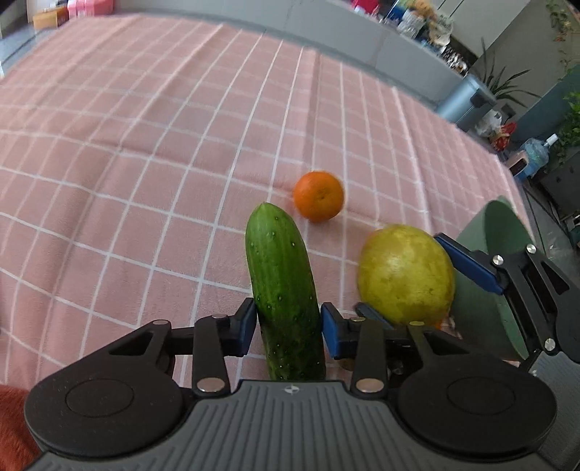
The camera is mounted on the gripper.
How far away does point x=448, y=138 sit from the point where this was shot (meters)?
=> About 0.440 m
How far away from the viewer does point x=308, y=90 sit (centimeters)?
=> About 33.3 cm
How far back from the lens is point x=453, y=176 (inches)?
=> About 15.1 in
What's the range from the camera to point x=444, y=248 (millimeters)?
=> About 147 mm
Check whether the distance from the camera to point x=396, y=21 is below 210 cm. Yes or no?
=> Yes
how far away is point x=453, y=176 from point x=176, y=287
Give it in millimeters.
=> About 431 mm
